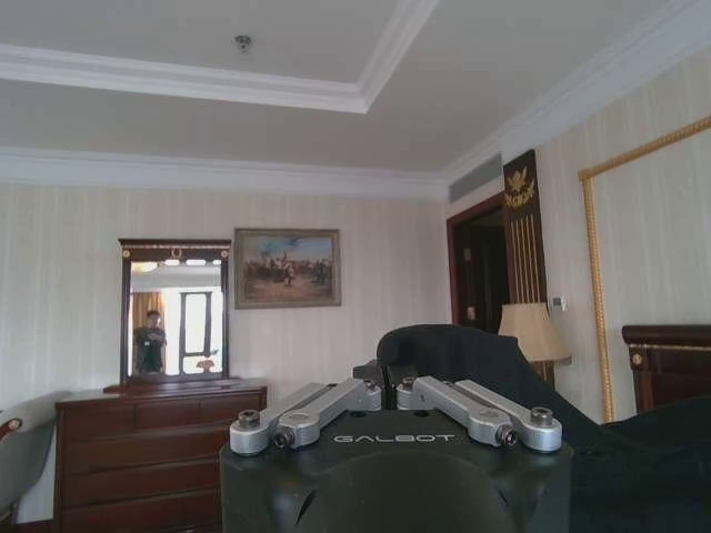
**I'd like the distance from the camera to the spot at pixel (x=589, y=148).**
The scene depth at the spot at pixel (x=589, y=148) is 2.23 m.

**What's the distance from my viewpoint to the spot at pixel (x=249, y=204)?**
Looking through the camera, the spot at pixel (x=249, y=204) is about 3.31 m away.

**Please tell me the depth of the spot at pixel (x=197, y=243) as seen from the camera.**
Along the camera's viewing axis, the spot at pixel (x=197, y=243) is 3.08 m out.

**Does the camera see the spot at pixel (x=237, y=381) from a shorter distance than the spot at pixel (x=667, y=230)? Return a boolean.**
false

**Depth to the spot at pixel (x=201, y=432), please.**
The camera is separated from the spot at pixel (x=201, y=432) by 2.59 m.

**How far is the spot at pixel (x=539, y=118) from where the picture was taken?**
The estimated depth of the spot at pixel (x=539, y=118) from the camera is 2.58 m.

